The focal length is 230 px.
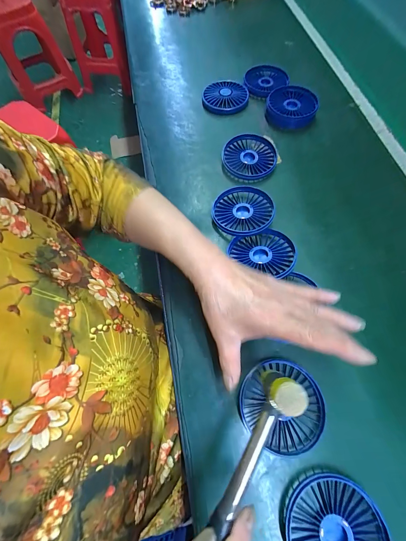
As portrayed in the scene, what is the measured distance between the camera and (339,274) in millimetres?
307

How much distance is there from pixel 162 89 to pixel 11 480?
23.48 inches

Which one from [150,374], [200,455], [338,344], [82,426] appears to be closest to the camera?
[82,426]

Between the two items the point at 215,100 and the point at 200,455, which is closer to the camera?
the point at 200,455

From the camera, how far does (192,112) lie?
442 mm

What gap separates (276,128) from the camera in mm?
418

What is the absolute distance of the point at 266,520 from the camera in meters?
0.22

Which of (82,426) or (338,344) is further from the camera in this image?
(338,344)

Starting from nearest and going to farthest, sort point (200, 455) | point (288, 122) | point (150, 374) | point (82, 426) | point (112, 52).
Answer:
point (82, 426) < point (150, 374) < point (200, 455) < point (288, 122) < point (112, 52)

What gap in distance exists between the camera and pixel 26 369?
0.435ft

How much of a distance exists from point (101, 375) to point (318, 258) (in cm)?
28.7

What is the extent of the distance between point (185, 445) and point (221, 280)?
0.598ft

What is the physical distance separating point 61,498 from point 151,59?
2.281ft

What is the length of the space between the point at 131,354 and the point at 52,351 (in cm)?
6.0

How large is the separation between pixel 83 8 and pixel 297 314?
157.9cm

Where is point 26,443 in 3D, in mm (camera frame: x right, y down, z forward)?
(-96, 95, 127)

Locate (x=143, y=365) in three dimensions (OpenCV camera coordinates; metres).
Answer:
(-0.051, 0.082, 0.199)

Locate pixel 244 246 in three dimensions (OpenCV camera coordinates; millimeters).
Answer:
(58, -34, 323)

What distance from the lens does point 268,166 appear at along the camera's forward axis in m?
0.39

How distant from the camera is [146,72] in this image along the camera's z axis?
1.621 ft

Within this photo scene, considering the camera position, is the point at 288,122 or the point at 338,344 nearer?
the point at 338,344

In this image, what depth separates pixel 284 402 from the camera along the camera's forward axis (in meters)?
0.17

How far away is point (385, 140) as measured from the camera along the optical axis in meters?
0.41
